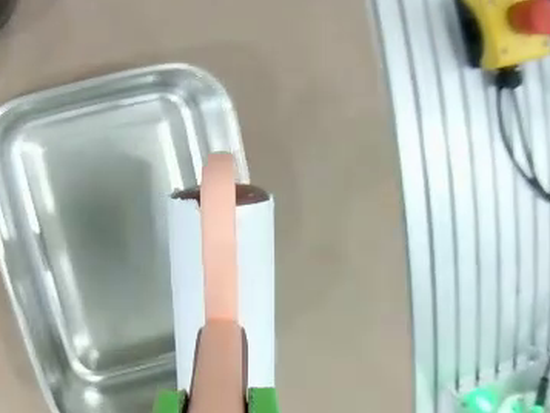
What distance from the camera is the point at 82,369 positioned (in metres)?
0.311

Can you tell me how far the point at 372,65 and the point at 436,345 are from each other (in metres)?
0.350

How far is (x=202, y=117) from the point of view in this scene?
11.52 inches

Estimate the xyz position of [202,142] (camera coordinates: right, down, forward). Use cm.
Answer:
(-4.0, -3.6, 30.9)

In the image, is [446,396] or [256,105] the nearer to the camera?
[256,105]

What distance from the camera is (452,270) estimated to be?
57.1cm

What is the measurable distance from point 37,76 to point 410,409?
350 mm

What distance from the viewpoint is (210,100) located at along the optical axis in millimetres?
274

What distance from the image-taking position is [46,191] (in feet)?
0.969

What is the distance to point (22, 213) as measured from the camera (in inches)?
11.27

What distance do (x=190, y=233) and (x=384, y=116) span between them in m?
0.198

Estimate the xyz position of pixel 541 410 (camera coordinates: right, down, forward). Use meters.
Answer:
(0.324, 0.230, 0.586)

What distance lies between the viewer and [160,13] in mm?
305

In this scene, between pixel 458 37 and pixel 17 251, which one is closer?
pixel 17 251

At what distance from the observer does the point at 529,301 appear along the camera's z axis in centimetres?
61.9

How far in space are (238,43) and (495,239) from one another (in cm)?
39.4

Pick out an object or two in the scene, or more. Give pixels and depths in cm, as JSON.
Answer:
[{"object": "pan", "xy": [70, 236], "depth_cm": 30.3}, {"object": "handle", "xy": [213, 404], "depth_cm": 13.3}]

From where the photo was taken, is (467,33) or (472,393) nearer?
(467,33)
